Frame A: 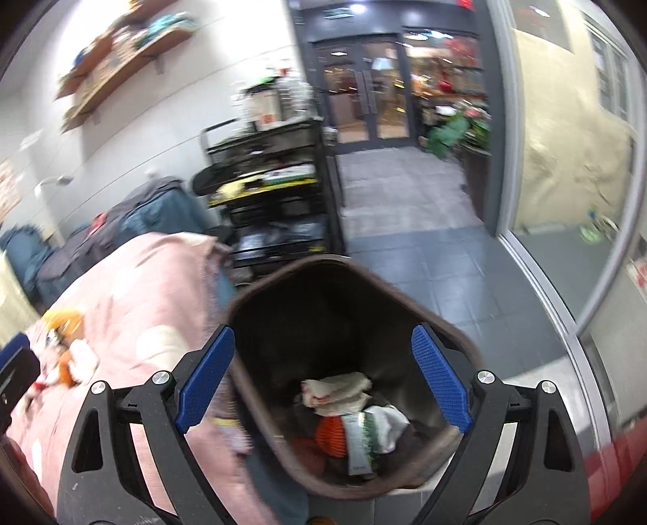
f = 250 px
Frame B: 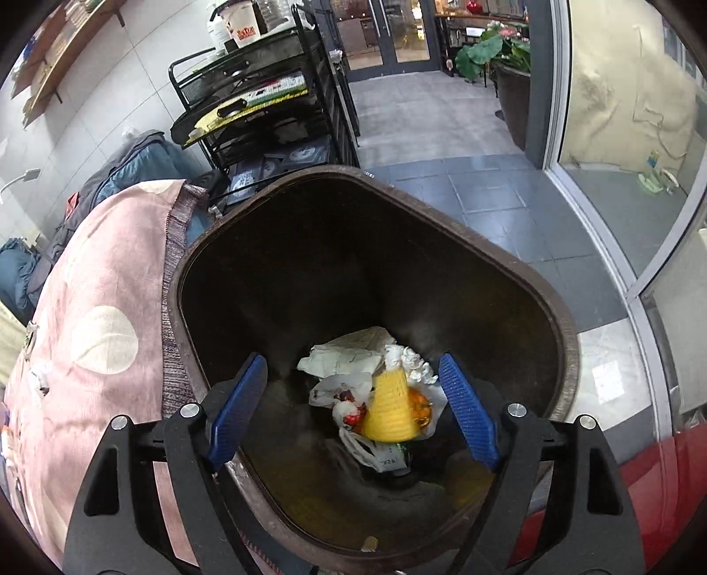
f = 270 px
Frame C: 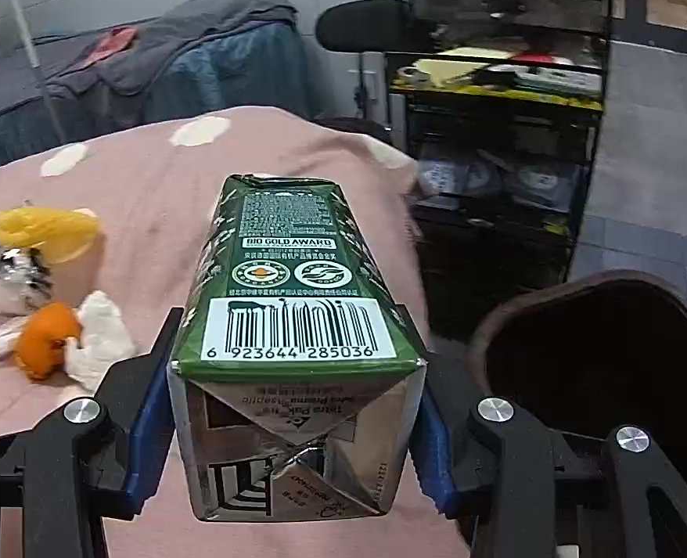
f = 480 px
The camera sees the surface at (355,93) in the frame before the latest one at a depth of 2.770 m.
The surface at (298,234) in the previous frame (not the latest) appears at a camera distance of 0.294 m.
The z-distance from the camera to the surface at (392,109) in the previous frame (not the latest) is 2.197 m.
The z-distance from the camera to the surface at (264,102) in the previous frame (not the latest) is 0.441 m.
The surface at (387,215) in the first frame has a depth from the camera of 2.027 m.
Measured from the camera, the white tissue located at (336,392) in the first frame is 0.453 m away.
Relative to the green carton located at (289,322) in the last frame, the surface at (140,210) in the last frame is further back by 0.321 m.
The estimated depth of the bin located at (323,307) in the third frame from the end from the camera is 0.407 m.
